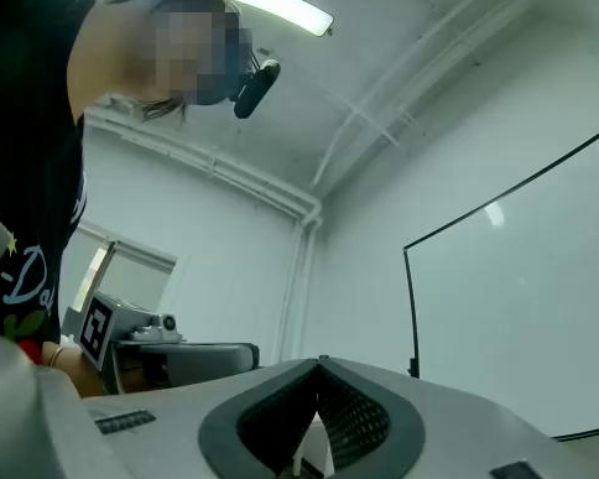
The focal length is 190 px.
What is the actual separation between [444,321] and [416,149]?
1468 millimetres

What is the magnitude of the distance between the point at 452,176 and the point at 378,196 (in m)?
0.72

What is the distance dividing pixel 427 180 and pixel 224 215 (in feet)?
5.82

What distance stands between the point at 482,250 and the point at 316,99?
6.379 feet

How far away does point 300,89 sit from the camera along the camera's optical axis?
164.3 centimetres

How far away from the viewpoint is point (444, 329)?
18.95 inches

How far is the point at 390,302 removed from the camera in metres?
1.05

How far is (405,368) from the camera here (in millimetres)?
758

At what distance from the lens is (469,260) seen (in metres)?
0.50

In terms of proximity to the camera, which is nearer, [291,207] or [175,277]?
[175,277]

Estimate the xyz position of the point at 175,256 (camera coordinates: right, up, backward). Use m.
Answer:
(-1.030, -0.119, -1.428)

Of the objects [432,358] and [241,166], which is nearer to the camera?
[432,358]

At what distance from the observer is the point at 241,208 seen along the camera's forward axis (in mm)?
1941

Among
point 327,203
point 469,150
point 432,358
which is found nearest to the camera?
point 432,358

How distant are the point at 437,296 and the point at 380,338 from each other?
597 mm

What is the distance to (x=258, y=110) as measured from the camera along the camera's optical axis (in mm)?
1874

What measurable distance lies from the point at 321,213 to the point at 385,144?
116.1cm

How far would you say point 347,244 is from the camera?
1.78 meters

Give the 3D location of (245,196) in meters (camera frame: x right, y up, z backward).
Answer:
(-0.586, 0.474, -2.033)

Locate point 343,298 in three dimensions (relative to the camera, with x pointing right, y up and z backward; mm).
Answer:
(369, -502, -1501)

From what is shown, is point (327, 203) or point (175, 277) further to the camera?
point (327, 203)

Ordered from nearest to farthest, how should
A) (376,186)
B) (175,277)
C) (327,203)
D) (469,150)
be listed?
(469,150) → (175,277) → (376,186) → (327,203)

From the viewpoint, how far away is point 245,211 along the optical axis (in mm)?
1947
